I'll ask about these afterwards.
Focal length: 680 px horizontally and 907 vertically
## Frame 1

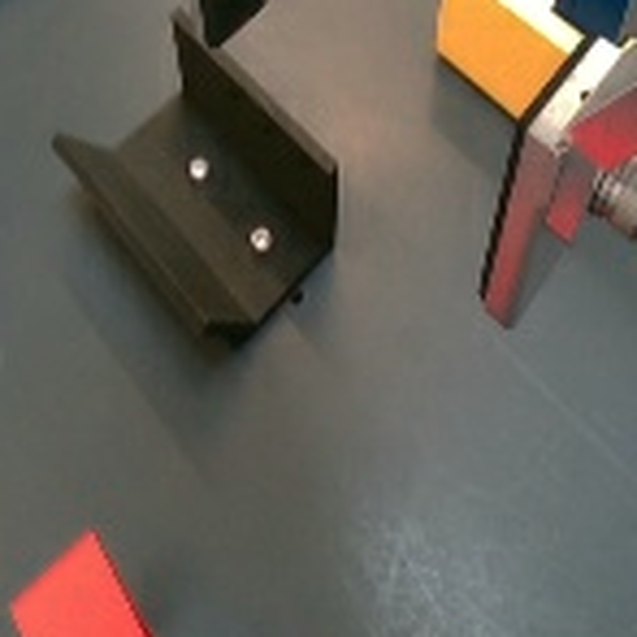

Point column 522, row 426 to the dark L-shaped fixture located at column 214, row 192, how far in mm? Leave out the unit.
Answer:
182
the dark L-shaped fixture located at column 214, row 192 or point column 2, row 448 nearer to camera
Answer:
point column 2, row 448
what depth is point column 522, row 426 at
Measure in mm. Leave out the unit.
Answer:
318
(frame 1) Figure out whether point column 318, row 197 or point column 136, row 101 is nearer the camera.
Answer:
point column 318, row 197
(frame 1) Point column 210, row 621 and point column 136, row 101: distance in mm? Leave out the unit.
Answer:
233
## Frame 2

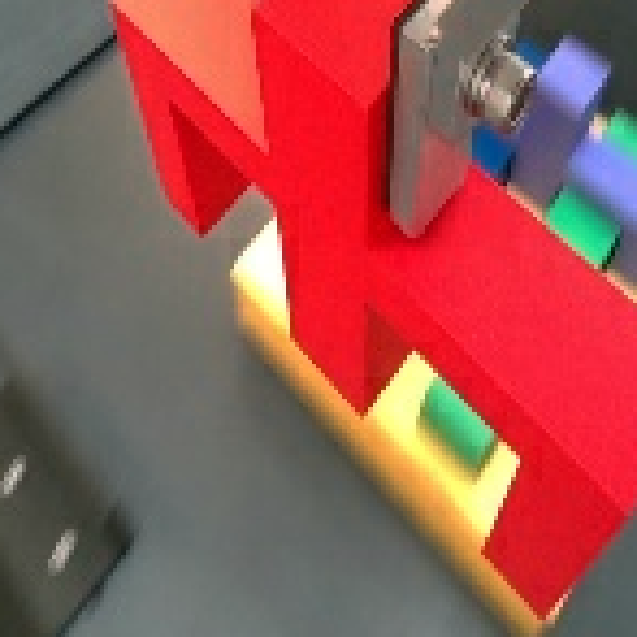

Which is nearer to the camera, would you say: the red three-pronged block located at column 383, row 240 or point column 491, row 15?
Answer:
point column 491, row 15
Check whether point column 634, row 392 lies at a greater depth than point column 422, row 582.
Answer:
No.
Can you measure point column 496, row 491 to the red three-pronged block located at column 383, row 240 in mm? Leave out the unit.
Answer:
235
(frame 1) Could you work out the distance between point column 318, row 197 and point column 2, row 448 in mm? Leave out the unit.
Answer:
173
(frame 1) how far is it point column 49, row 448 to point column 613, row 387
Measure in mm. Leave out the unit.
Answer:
267
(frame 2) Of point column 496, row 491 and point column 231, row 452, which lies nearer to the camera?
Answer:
point column 496, row 491
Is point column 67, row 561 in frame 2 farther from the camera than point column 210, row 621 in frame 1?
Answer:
Yes.
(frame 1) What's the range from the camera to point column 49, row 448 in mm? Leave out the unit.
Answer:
314
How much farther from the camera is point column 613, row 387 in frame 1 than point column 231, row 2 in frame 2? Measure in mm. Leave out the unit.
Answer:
142
